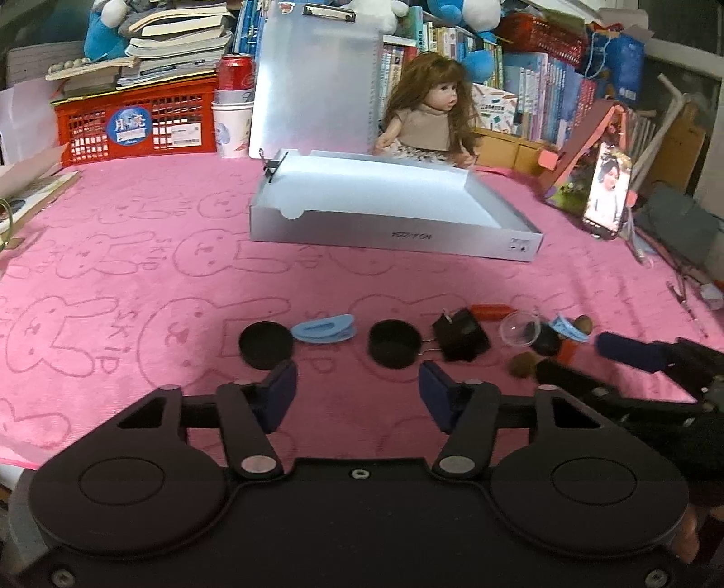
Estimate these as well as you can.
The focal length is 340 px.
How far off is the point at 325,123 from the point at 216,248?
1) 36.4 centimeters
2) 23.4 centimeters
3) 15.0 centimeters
1
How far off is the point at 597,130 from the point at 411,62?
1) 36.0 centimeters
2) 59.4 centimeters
1
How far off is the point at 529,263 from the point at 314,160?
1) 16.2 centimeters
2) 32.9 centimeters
2
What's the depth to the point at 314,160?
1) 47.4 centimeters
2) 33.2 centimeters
1
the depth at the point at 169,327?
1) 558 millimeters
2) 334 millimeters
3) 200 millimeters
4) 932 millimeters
3
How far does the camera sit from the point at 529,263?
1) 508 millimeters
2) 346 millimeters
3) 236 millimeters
2
